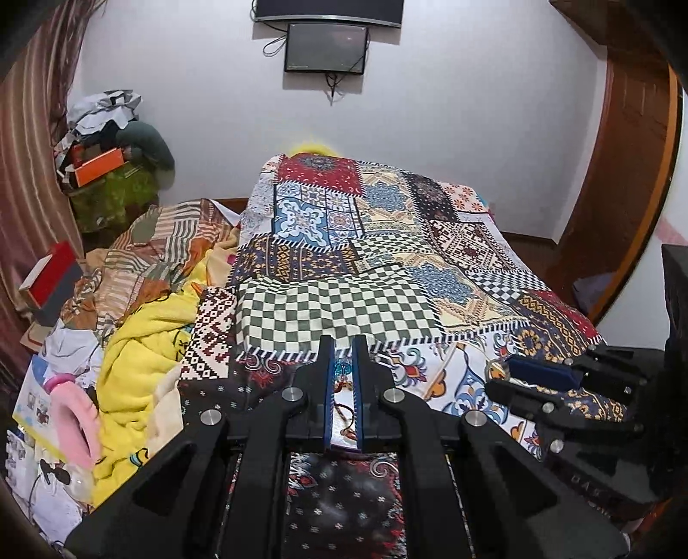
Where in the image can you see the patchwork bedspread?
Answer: x=336, y=310
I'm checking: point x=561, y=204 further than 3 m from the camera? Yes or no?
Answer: No.
